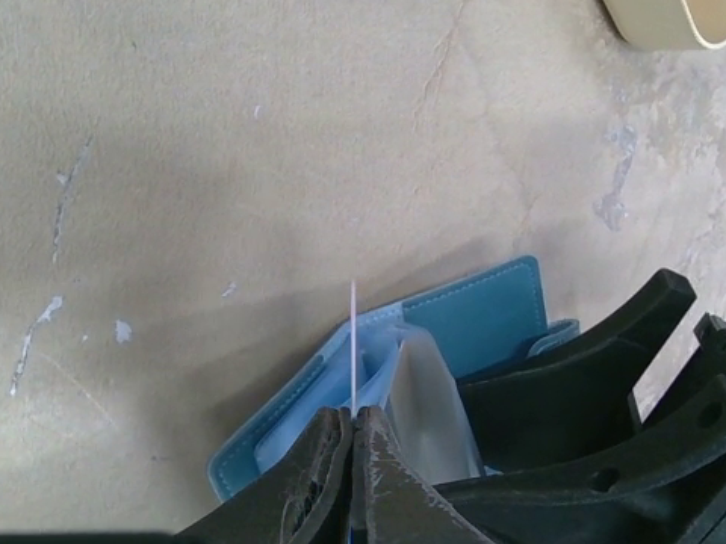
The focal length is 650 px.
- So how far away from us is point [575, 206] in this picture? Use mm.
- 336 millimeters.
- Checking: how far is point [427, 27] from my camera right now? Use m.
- 0.252 meters.
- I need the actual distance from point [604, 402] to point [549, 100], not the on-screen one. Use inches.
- 5.8 inches.
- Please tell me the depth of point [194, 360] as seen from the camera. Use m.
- 0.216 meters.
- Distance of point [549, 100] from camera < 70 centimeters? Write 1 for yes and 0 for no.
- 1
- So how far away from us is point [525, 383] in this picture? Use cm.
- 24.0 centimeters.
